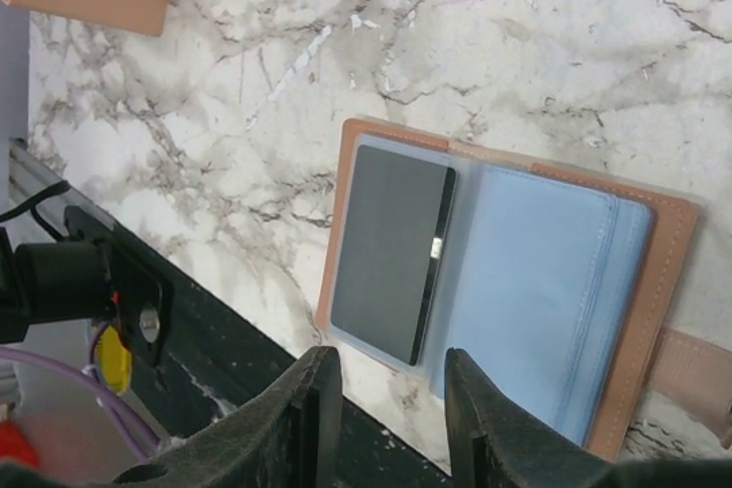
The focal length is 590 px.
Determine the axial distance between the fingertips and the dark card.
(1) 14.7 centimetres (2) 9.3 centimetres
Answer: (2)
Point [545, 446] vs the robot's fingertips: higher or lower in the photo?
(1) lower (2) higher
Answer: (1)
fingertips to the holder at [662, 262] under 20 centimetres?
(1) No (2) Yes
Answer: (2)
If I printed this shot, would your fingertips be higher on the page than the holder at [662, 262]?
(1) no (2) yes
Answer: (1)
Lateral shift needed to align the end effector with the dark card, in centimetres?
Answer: 0.4 centimetres left
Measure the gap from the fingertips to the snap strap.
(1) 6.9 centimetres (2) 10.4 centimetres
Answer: (2)
